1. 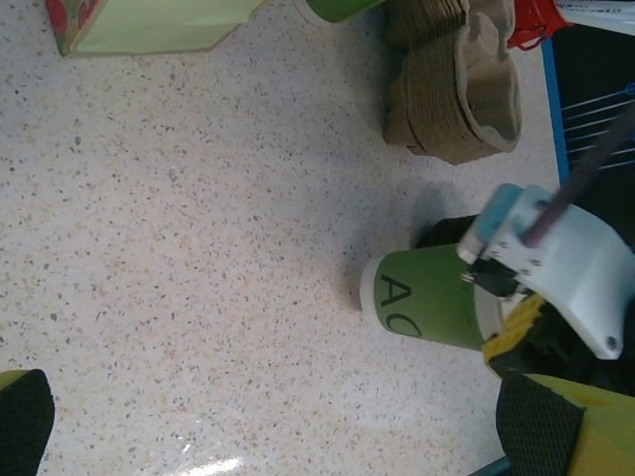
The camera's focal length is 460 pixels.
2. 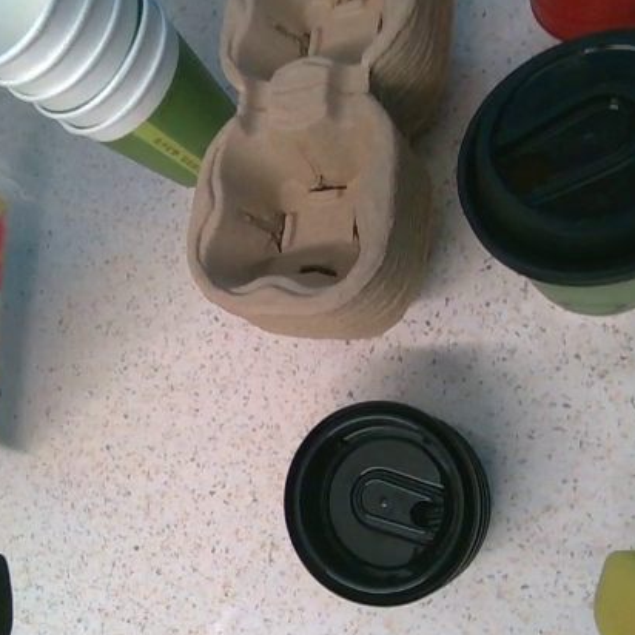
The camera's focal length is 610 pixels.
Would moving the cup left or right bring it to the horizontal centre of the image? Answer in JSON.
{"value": "right"}
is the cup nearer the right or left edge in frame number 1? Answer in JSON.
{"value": "right"}
